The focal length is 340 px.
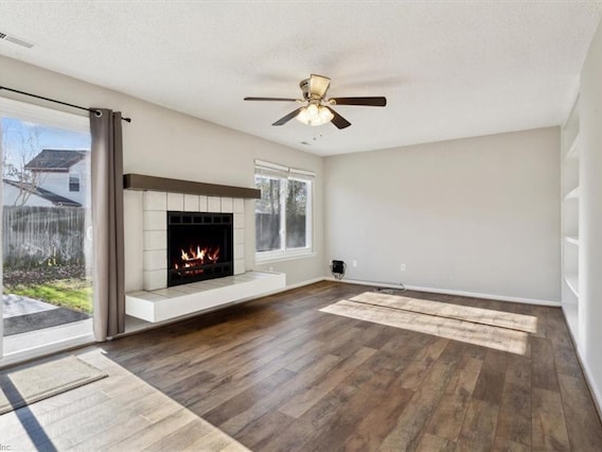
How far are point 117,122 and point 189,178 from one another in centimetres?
106

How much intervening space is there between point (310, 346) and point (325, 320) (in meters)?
0.84

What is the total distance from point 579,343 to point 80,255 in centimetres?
475

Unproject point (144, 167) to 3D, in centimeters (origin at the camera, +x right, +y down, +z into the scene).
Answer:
(-175, -66, 390)

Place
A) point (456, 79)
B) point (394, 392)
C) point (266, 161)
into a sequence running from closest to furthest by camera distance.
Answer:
point (394, 392)
point (456, 79)
point (266, 161)

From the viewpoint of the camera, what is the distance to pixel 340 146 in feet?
19.6

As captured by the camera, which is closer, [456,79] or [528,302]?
[456,79]

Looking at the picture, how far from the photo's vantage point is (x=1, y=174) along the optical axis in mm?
2930

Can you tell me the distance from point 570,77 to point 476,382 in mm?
2844

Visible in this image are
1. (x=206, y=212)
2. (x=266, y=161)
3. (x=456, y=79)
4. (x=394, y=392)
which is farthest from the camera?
(x=266, y=161)

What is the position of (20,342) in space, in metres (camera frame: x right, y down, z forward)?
(-2.43, 1.01, 3.06)

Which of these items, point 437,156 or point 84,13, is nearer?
point 84,13

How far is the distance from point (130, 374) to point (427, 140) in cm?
504

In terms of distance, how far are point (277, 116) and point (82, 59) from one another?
2059mm

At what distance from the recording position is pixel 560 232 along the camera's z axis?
4.59 m

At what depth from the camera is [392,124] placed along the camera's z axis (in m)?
4.59

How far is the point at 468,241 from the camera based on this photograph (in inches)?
208

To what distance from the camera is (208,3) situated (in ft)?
6.98

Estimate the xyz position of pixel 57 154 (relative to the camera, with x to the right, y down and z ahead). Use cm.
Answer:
(-230, -68, 332)

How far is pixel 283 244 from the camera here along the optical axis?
19.7 feet

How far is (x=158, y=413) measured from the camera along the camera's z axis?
7.16 feet

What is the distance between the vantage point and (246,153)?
518 centimetres

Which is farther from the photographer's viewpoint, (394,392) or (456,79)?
(456,79)
